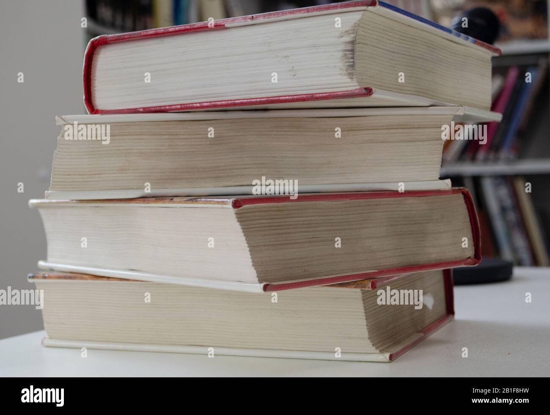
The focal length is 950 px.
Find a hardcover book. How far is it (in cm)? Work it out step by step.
Location: (264, 238)
Opposite edges: (49, 241), (478, 234)
Size in pixels = √((478 - 49)² + (241 - 234)²) = 429 px
Real size ≈ 25.3 cm
Depth = focal length · real size / size in pixels = 950 · 25.3 / 429 = 56.0 cm
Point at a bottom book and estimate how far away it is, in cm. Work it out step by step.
Location: (246, 315)
Opposite edges: (45, 315), (451, 319)
Size in pixels = √((451 - 45)² + (319 - 315)²) = 406 px
Real size ≈ 24.6 cm
Depth = focal length · real size / size in pixels = 950 · 24.6 / 406 = 57.6 cm
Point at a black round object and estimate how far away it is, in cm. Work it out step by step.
Location: (483, 272)
Opposite edges: (452, 277), (511, 267)
Size in pixels = √((511 - 452)² + (277 - 267)²) = 60 px
Real size ≈ 5.2 cm
Depth = focal length · real size / size in pixels = 950 · 5.2 / 60 = 82.3 cm
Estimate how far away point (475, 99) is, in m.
0.66
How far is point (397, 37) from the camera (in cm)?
55.1
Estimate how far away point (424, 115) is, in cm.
56.8
